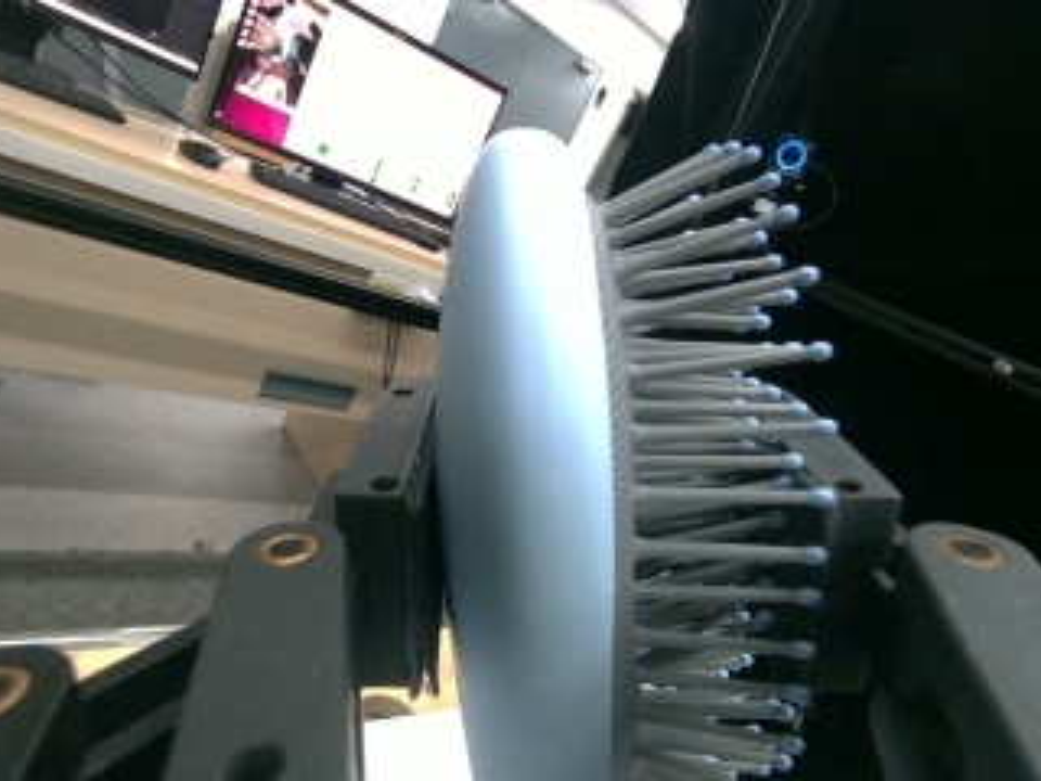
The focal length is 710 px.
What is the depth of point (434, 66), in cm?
164.2
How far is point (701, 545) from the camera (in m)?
0.082
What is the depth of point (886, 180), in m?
1.266
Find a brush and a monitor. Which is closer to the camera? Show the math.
Brush: at (570, 632), depth ≈ 7.1 cm
Monitor: at (343, 95), depth ≈ 158.5 cm
Depths: 7.1 < 158.5
Closer to the camera: brush
